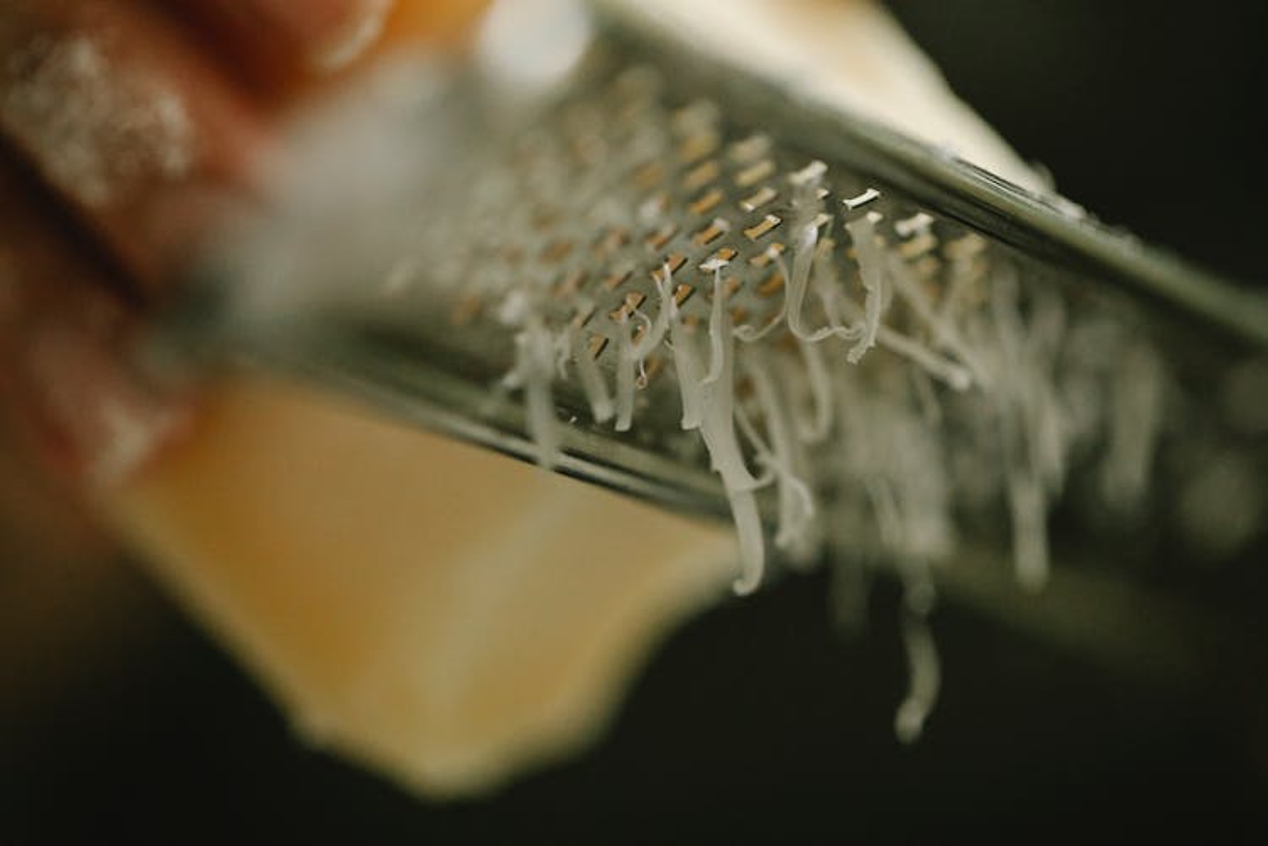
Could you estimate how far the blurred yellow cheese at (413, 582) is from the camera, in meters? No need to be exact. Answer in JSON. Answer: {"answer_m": 0.24}
